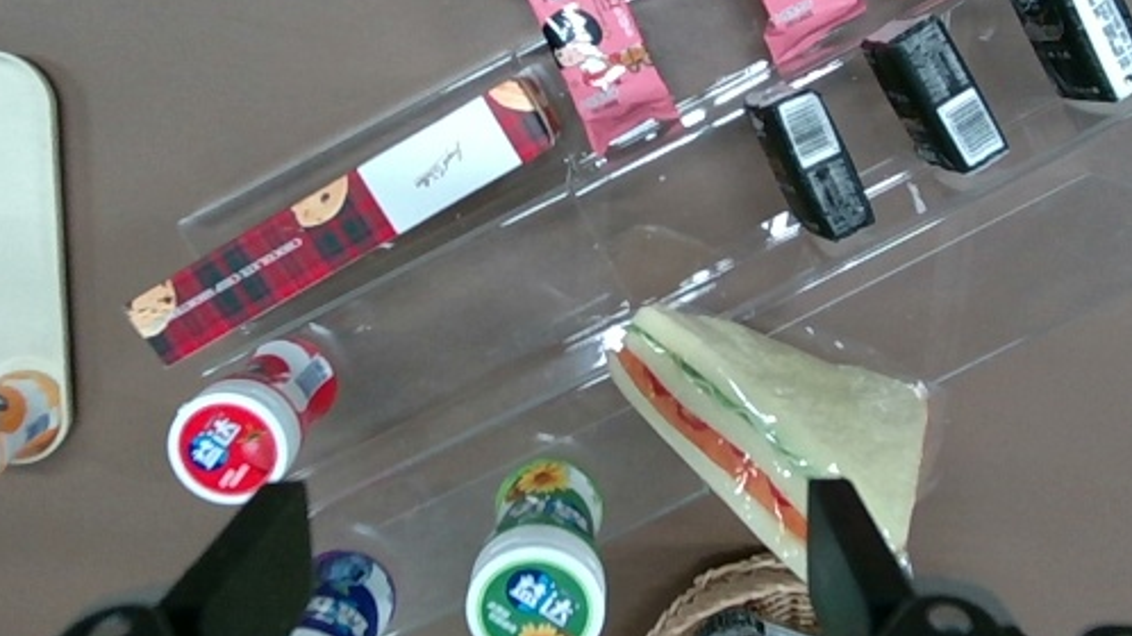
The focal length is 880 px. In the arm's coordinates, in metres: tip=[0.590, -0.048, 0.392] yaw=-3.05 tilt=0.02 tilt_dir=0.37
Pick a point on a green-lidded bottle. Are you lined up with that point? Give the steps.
Green-lidded bottle: at (539, 571)
Spot straight below the gripper: (618, 191)
Error right in the picture ≈ -0.028 m
Error up in the picture ≈ -0.118 m
Picture right, in the arm's axes = (cos(yaw), sin(yaw)) = (cos(-3.05), sin(-3.05)) = (-0.996, -0.091)
Picture up, in the arm's axes = (-sin(yaw), cos(yaw)) = (0.091, -0.996)
Move = error right × picture right + error up × picture up = -0.028 × (-0.996, -0.091) + (-0.118) × (0.091, -0.996) = (0.017, 0.120) m
New position = tip + move = (0.590, -0.048) + (0.017, 0.120) = (0.607, 0.072) m
Length of the move = √(0.017² + 0.120²) = 0.121 m
Lined up (within 0.02 m)? 0.121 ≥ 0.02, so no
